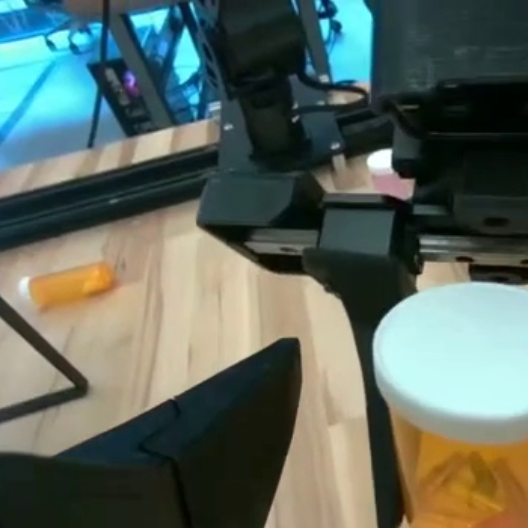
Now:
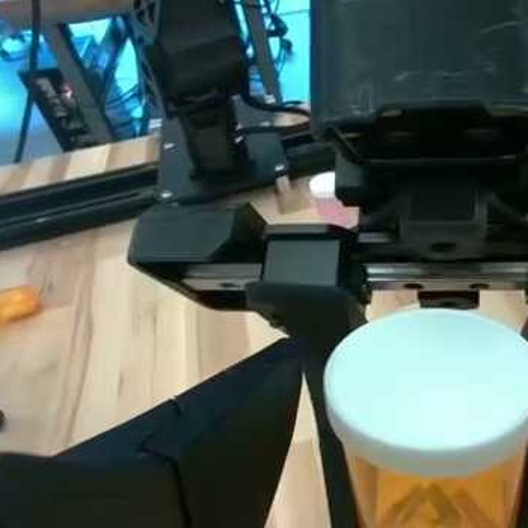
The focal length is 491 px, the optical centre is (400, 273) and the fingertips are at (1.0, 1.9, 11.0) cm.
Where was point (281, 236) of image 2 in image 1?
[337, 204]
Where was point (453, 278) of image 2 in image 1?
[505, 253]
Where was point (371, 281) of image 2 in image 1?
[423, 252]
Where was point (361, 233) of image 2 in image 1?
[415, 204]
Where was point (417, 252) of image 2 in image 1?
[469, 226]
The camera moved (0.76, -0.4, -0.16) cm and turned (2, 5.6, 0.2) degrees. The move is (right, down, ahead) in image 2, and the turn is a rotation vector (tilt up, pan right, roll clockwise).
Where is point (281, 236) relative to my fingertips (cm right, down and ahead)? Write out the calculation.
In image 1: (337, 204)
Lens distortion: small
With the camera's turn undone = (337, 204) rotated by (-2, -5.6, -0.2) degrees = (288, 221)
Disparity in y = 221 - 236 = -15 px
Pixels from centre = 221 - 273 = -52 px
Depth = (focal length * move down - pixels from centre * move ahead) / disparity = (491 * (-0.4) - (-52) * (-0.16)) / (-15) = (-196.4 - 8.32) / (-15) = -204.72 / (-15) = 13.6 cm
Right of the camera = (x - centre x) * depth / focal length = (281 - 400) * 13.6 / 491 = -3.3 cm
Down from the camera = (y - centre y) * depth / focal length = (236 - 273) * 13.6 / 491 = -1.0 cm
From the fingertips = (right, down, depth) - fingertips = (-3.3, -1.0, 13.6) - (1.0, 1.9, 11.0) = (-4.3, -2.9, 2.6) cm
Between the fingers? no
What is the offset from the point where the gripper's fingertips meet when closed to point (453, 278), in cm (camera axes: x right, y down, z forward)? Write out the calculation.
In image 1: (505, 253)
Lens distortion: small
With the camera's turn undone = (505, 253) rotated by (-2, -5.6, -0.2) degrees = (456, 270)
Disparity in y = 270 - 278 = -8 px, too small to triangulate
Depth ~ 14.3 cm
Right of the camera = (x - centre x) * depth / focal length = (453 - 400) * 14.3 / 491 = 1.5 cm
Down from the camera = (y - centre y) * depth / focal length = (278 - 273) * 14.3 / 491 = 0.1 cm
From the fingertips = (right, down, depth) - fingertips = (1.5, 0.1, 14.3) - (1.0, 1.9, 11.0) = (0.5, -1.8, 3.3) cm
Between the fingers? no
